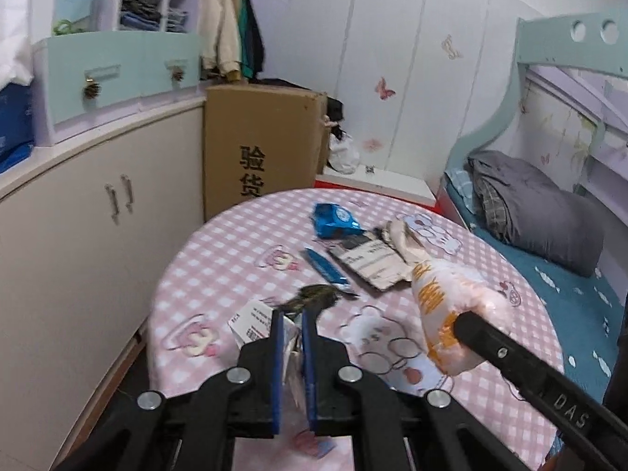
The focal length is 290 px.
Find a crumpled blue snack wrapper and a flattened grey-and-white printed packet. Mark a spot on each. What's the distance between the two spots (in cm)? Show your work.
Crumpled blue snack wrapper: pixel (334, 219), depth ≈ 40.4 cm
Flattened grey-and-white printed packet: pixel (369, 261), depth ≈ 35.6 cm
Difference across the image ≈ 6.9 cm
Depth difference = 40.4 − 35.6 = 4.8 cm
Straight-line distance = √(difference across the image² + depth difference²) = √(6.9² + 4.8²) = 8.4 cm
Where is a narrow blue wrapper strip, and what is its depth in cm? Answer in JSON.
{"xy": [327, 270], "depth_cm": 34.9}
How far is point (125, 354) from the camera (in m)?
0.874
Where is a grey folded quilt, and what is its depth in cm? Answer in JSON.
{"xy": [531, 210], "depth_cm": 95.4}
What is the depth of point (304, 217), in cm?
45.9
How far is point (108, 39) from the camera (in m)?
0.533
